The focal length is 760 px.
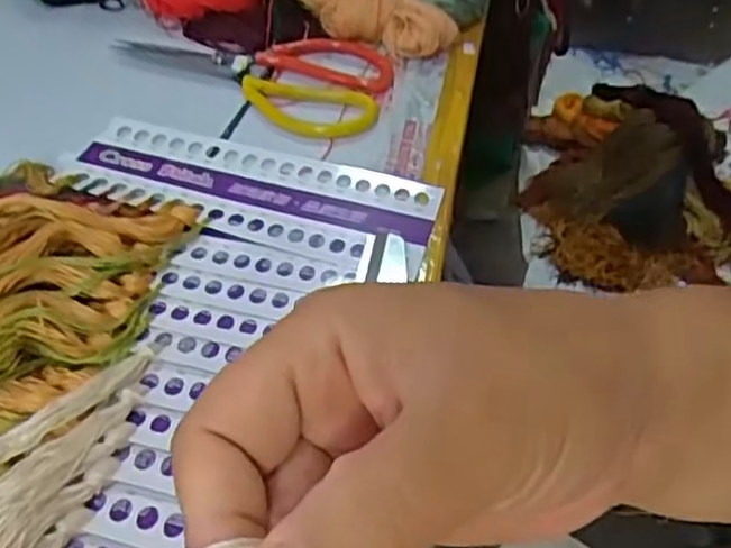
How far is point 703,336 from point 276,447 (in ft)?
0.390

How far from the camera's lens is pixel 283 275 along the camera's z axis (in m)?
0.456

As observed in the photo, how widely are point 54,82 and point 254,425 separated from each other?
0.516m

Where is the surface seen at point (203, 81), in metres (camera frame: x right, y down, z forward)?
(-0.123, -0.147, 0.582)

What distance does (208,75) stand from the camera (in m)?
0.582

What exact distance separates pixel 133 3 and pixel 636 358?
1.888 ft

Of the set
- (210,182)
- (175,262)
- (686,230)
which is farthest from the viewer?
(686,230)

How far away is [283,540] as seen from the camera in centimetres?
14.2

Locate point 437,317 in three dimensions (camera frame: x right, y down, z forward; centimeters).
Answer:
(1.6, 1.0, 17.0)

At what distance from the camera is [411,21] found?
59.8 cm

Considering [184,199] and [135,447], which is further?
[184,199]

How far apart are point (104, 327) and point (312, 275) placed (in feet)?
0.401

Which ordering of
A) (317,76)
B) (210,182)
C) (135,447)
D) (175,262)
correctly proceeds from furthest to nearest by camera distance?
1. (317,76)
2. (210,182)
3. (175,262)
4. (135,447)

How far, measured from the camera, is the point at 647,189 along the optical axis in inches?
49.67

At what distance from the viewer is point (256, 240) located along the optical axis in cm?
47.2

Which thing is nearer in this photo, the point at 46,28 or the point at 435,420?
the point at 435,420

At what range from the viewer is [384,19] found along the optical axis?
0.602m

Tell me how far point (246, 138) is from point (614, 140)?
2.912ft

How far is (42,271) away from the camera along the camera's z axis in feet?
1.345

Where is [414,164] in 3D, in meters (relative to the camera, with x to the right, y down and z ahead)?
(0.034, -0.075, 0.523)

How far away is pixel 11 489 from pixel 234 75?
0.346m

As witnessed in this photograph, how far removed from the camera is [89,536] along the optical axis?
34.8 cm

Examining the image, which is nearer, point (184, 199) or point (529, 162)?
point (184, 199)
